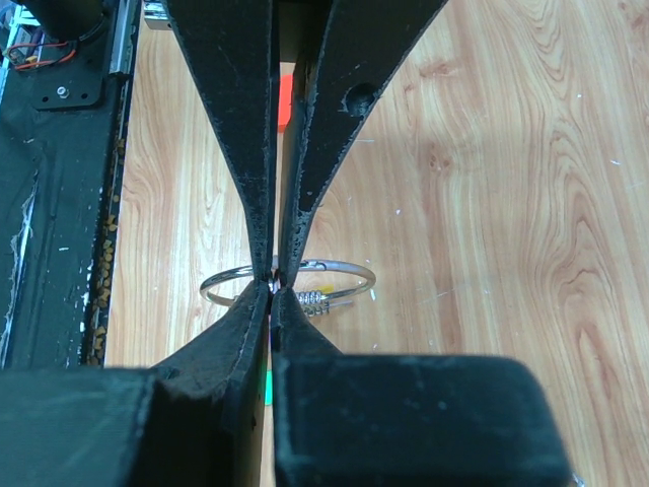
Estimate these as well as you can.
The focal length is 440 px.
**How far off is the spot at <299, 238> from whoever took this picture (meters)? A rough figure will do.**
About 0.13 meters

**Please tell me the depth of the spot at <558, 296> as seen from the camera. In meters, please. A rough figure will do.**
About 0.33 meters

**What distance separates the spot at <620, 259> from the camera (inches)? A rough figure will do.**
About 13 inches

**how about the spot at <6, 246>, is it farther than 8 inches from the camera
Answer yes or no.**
Yes

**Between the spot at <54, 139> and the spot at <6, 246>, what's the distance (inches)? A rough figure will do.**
About 4 inches

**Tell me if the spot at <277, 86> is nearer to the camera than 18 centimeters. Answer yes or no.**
Yes

